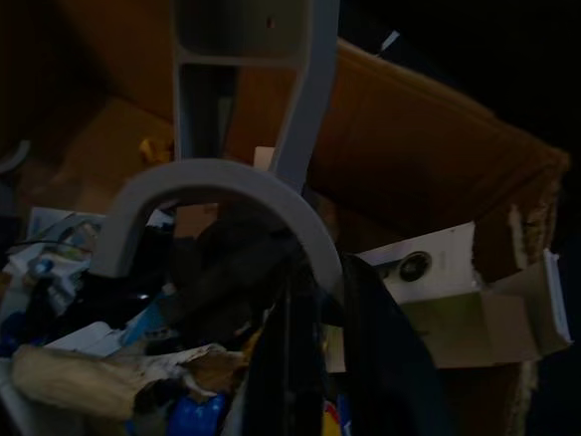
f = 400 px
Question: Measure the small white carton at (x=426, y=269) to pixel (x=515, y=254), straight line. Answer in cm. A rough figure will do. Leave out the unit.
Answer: 5

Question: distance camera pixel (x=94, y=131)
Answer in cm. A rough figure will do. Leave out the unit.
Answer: 41

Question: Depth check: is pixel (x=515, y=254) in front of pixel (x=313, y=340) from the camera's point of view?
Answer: No.

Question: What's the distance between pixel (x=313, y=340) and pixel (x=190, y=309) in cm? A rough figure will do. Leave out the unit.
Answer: 18

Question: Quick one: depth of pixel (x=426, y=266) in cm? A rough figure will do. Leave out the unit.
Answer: 27

